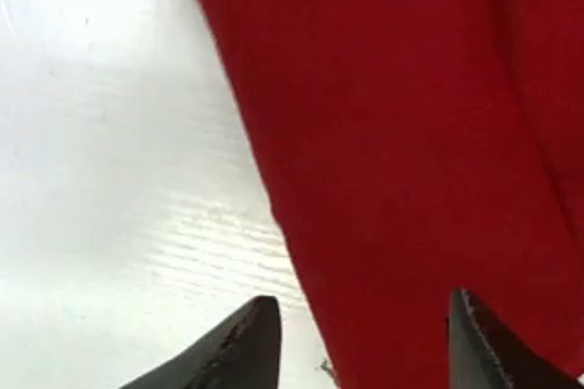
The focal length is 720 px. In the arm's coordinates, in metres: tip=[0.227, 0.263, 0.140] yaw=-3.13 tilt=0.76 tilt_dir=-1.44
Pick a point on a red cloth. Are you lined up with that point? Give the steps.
Red cloth: at (564, 39)
Spot straight below the gripper: (405, 246)
Error right in the picture ≈ 0.052 m
Error up in the picture ≈ 0.066 m
Picture right, in the arm's axes = (cos(yaw), sin(yaw)) = (cos(-3.13), sin(-3.13)) = (-1.000, -0.012)
Picture up, in the arm's axes = (-sin(yaw), cos(yaw)) = (0.012, -1.000)
Move = error right × picture right + error up × picture up = 0.052 × (-1.000, -0.012) + 0.066 × (0.012, -1.000) = (-0.051, -0.067) m
Target = tip + move = (0.227, 0.263) + (-0.051, -0.067) = (0.176, 0.196) m
Distance to move = √((-0.051)² + (-0.067)²) = 0.084 m
Lined up (within 0.02 m)? 0.084 ≥ 0.02, so no
